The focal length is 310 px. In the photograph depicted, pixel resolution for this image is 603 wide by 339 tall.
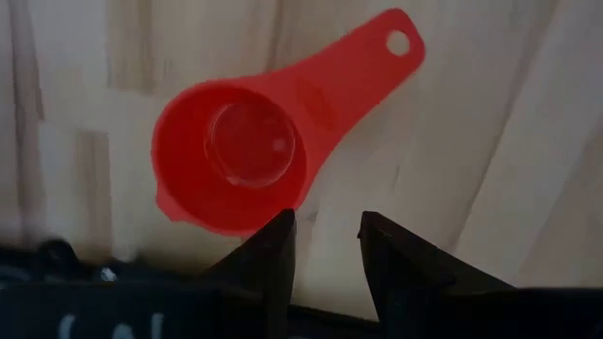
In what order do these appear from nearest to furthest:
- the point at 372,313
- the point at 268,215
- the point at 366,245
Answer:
1. the point at 366,245
2. the point at 268,215
3. the point at 372,313

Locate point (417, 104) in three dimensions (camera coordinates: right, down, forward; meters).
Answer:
(0.066, -0.037, 0.177)

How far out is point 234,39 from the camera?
17.2 cm

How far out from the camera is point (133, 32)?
17.5 centimetres

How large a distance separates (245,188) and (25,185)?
0.496 ft

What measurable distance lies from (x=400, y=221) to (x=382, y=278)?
123mm

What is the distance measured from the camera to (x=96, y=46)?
178 millimetres

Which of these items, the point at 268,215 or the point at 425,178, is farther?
the point at 425,178

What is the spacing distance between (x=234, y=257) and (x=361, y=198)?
13.7cm

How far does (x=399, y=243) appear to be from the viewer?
0.255 ft

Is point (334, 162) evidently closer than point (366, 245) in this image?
No

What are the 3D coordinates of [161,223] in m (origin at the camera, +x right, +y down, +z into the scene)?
(-0.095, 0.037, 0.212)

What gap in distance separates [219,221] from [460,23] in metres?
0.164

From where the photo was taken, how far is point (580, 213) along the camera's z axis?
0.191 meters

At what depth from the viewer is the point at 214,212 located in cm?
16.8

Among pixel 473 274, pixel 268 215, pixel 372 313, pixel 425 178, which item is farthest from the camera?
pixel 372 313

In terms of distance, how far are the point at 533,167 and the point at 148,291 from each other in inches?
8.51

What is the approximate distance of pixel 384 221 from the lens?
95 millimetres

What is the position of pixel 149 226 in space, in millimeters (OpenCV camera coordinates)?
(-104, 39, 213)

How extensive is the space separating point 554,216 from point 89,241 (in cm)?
31.2

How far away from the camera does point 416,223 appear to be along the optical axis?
0.200 m

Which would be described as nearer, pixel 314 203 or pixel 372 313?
pixel 314 203

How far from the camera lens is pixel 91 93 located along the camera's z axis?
0.187 meters
